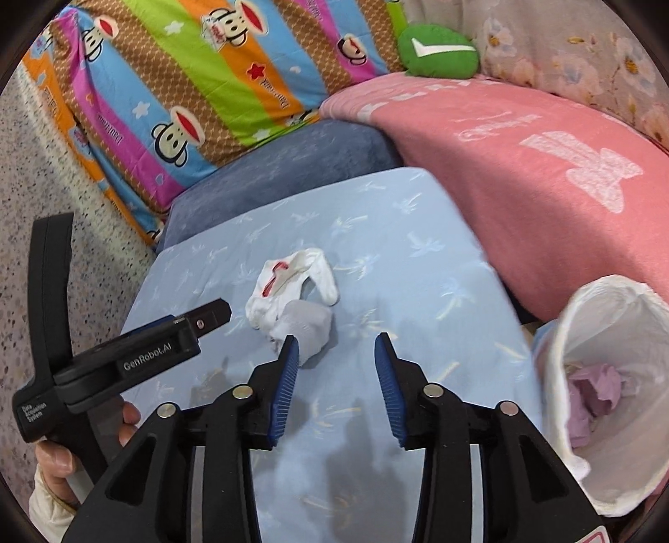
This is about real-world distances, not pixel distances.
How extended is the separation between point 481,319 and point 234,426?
227 millimetres

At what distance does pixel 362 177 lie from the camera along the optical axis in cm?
44.7

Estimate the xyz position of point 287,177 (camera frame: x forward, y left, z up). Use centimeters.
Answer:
(62.1, 12.6, 26.7)

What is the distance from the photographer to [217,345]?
11.80 inches

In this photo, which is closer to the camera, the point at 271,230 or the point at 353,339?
the point at 353,339

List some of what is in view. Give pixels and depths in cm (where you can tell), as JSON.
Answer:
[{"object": "white bag-lined bin", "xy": [615, 376]}, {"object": "wad", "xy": [310, 330], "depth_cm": 22.0}, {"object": "glove", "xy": [293, 284], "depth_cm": 29.3}]

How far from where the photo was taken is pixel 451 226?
304 millimetres

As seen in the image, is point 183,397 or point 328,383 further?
point 183,397

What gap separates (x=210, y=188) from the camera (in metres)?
0.736

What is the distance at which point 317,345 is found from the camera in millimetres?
230

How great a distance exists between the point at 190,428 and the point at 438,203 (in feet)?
1.219

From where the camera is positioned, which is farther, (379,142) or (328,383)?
(379,142)

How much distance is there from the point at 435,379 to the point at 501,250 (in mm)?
324

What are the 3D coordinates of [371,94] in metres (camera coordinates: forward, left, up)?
(0.721, -0.120, 0.647)

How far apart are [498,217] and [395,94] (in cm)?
56.9

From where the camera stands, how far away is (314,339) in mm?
223

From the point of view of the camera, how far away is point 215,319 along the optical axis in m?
0.161

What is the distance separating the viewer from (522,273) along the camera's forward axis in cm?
35.8
